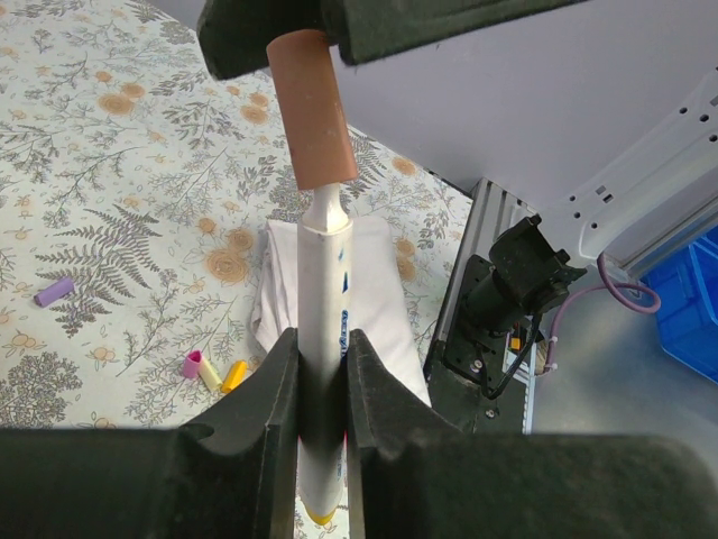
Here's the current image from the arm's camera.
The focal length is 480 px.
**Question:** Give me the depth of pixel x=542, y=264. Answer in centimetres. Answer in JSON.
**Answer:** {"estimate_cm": 49.1}

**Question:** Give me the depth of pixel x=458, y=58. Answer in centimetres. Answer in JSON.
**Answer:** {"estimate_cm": 72.4}

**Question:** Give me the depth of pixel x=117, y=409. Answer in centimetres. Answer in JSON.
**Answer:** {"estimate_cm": 36.6}

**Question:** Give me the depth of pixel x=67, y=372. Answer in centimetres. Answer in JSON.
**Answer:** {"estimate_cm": 36.6}

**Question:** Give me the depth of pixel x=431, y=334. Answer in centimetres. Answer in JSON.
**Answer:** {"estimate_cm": 56.2}

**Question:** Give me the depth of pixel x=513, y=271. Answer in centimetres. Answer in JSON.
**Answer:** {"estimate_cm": 51.2}

